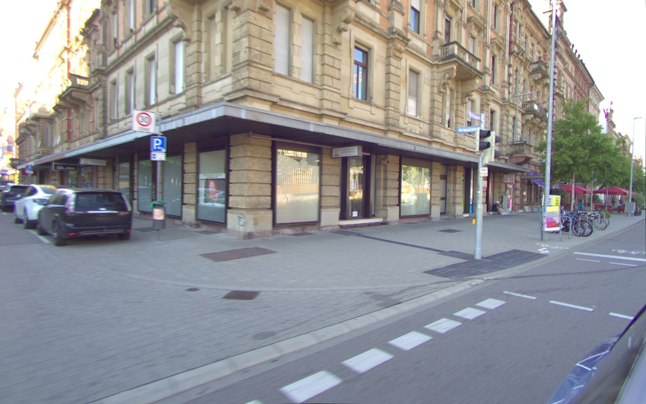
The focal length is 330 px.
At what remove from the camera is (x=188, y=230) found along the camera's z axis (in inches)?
443

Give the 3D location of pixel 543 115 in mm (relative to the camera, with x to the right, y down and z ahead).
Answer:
(20131, -7123, 29864)

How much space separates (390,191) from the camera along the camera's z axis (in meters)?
15.2

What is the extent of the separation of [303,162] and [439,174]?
31.5 feet

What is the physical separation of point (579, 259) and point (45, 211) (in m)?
14.7

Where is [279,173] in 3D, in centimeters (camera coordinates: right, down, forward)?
(-128, -76, 1083)

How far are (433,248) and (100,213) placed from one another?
893cm

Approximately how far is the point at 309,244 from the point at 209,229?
415 centimetres

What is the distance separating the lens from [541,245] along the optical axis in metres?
10.6

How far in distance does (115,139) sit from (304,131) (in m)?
8.40

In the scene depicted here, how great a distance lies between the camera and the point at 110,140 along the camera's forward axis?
13601 millimetres

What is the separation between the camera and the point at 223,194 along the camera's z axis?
11.2 meters

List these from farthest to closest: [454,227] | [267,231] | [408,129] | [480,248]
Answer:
1. [408,129]
2. [454,227]
3. [267,231]
4. [480,248]

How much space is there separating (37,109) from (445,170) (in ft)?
129

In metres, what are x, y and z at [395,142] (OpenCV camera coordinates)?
(2.83, -1.98, 12.38)

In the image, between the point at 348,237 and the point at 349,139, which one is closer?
the point at 348,237

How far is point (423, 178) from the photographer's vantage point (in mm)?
17467

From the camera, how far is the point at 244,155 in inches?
400

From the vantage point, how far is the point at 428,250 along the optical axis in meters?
8.93

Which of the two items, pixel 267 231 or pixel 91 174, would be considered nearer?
pixel 267 231

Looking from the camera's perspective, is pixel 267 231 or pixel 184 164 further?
pixel 184 164

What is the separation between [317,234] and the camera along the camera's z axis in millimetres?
10870

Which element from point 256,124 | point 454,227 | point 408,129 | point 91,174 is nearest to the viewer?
point 256,124
